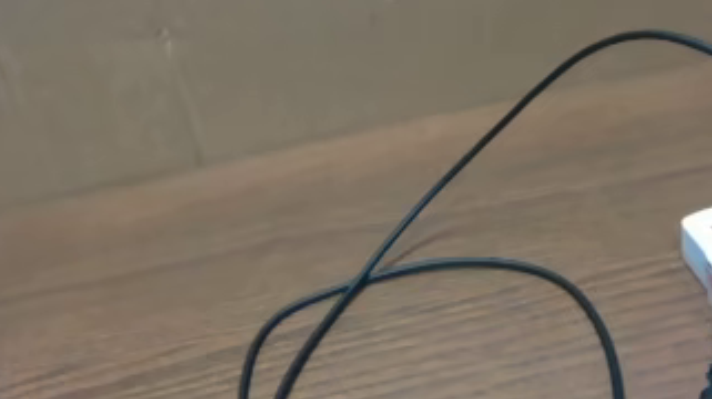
Operator: Give me the range from the camera to point 56,233. Answer in centimeters.
Robot: 59.6 cm
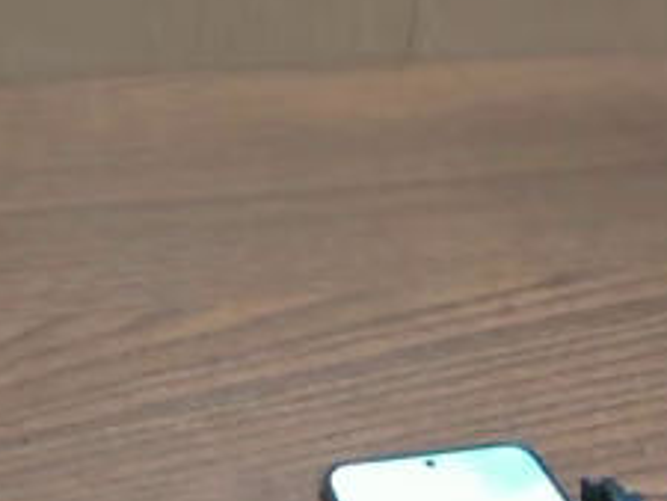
Operator: Give me the range from the camera to point 458,93. Answer in centimeters.
Robot: 63.8 cm
